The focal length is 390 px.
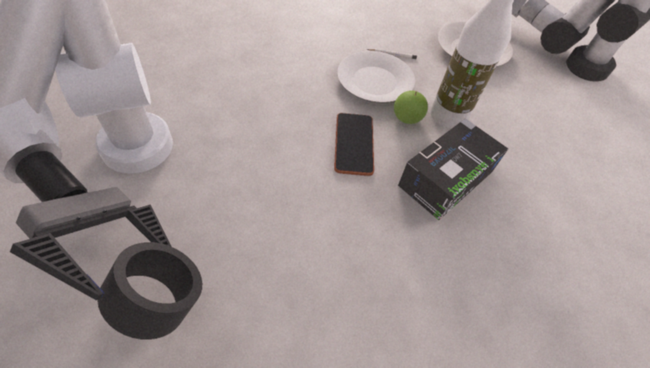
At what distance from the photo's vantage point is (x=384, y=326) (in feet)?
1.723

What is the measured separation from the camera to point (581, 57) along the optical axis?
0.876 meters

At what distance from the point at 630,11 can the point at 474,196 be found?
50.8cm

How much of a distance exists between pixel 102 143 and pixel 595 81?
1.028 m

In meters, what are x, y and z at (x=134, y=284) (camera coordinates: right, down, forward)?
(-0.262, 0.138, 0.532)

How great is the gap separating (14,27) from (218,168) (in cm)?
31.7

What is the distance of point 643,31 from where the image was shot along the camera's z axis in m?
1.030

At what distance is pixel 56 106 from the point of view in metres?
0.710

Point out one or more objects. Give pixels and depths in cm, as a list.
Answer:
- box (451, 168): 61.1 cm
- plate (375, 76): 82.8 cm
- phone (354, 145): 70.2 cm

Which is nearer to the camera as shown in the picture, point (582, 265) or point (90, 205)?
point (90, 205)

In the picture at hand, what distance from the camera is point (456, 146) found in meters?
0.640

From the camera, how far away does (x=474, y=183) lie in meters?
0.639

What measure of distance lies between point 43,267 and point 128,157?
0.844 ft

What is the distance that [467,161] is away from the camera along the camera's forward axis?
62.3 centimetres

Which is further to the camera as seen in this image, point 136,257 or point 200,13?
point 200,13

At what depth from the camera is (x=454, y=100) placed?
2.319 ft

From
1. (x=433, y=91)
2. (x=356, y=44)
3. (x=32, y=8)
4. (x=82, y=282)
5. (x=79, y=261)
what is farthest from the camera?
(x=356, y=44)

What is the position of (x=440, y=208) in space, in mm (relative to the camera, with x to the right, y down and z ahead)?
(182, 39, 612)
